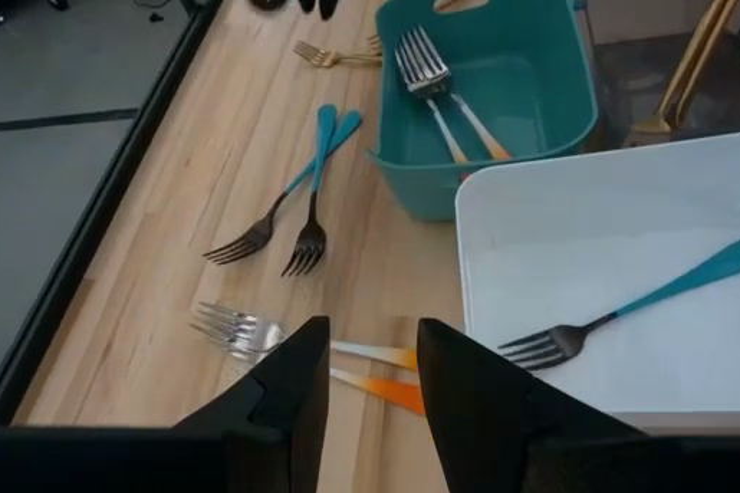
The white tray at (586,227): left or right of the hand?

Right.

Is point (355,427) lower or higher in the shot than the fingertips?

Lower.

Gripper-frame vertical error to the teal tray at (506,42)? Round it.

10 cm up.

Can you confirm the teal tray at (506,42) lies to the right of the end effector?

Yes.

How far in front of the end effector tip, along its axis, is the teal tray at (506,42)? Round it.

~36 cm.

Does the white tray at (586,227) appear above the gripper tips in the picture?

Yes.

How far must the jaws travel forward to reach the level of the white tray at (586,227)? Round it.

~20 cm.

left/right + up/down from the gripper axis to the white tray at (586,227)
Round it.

15 cm to the right / 3 cm down.

